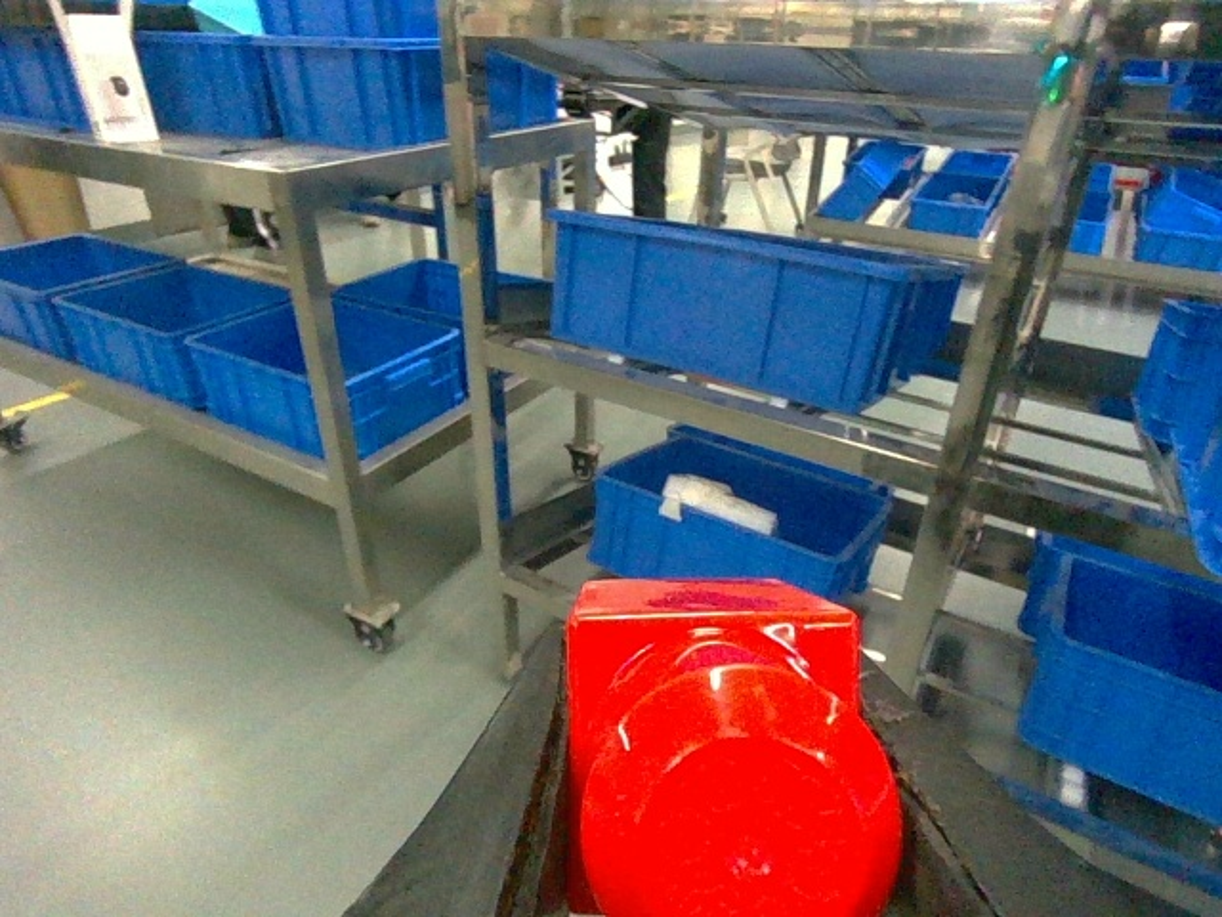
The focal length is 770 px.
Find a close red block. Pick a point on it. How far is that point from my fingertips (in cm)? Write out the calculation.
Where the fingertips would meet: at (689, 650), depth ≈ 10.1 cm
Close red block: at (726, 765), depth ≈ 6.3 cm
Ahead = object depth − fingertip depth = 6.3 − 10.1 = -3.8 cm
Right of the fingertips ≈ 0.0 cm
Down from the fingertips ≈ 0.1 cm
Distance = √(ahead² + right² + down²) = √((-3.8)² + 0.0² + 0.1²) = 3.8 cm
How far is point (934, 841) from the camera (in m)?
0.066
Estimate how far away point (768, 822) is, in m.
0.064
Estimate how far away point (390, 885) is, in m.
0.060
